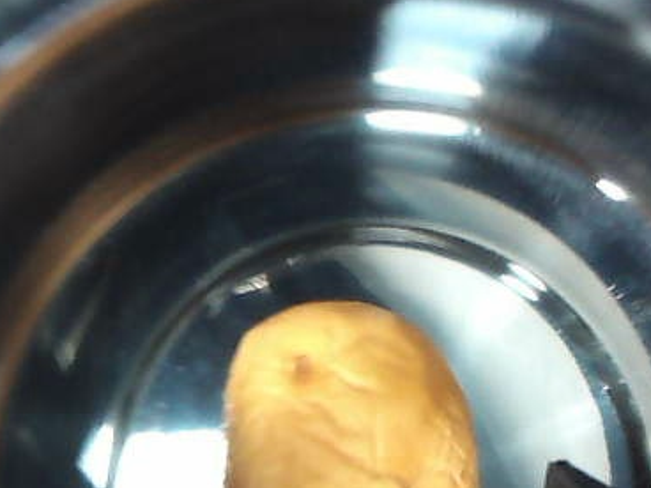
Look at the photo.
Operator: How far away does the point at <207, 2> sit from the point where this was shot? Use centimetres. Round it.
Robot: 15 cm
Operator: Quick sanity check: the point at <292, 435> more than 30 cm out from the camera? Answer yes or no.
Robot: No
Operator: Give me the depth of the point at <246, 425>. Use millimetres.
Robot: 143 mm
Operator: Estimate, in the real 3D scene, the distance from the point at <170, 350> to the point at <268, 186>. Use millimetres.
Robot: 50 mm
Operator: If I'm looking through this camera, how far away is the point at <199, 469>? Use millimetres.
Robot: 198 mm
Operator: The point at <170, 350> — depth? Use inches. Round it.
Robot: 8 in
